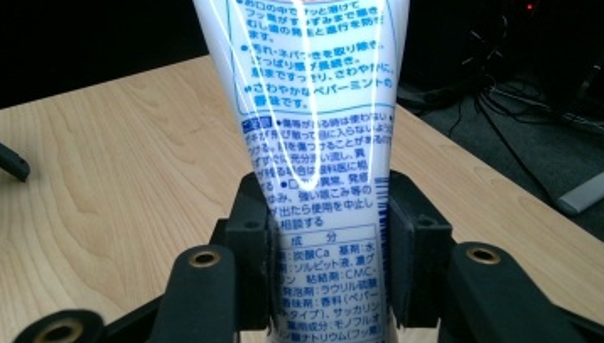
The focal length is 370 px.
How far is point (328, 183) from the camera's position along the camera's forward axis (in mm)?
82

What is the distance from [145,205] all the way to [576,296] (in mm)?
348

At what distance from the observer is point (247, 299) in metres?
0.08

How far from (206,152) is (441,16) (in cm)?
140.9

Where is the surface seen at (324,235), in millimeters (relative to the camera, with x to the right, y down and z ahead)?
(5, 14, 83)

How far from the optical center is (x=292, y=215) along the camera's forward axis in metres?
0.08

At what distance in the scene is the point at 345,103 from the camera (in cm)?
8.3

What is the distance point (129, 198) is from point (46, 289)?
9.5 cm

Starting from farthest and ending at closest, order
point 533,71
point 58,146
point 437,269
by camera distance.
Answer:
point 533,71, point 58,146, point 437,269

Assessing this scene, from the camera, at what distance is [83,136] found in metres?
0.38

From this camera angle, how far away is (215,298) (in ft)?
0.20

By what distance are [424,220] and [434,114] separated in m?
1.65

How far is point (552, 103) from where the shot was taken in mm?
1614

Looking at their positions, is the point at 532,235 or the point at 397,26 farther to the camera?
the point at 532,235

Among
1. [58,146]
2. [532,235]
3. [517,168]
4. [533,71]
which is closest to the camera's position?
[532,235]

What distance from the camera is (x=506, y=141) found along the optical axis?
1484 mm

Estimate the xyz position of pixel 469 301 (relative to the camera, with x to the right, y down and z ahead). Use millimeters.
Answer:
(28, 22, 63)

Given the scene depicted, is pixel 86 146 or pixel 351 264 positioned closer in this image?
pixel 351 264

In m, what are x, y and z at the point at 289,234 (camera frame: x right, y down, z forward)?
(-0.003, 0.014, 0.083)

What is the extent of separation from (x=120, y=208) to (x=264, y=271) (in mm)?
284

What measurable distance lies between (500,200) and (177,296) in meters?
0.34

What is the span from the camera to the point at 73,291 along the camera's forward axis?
0.26 metres

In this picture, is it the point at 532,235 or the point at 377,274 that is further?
the point at 532,235
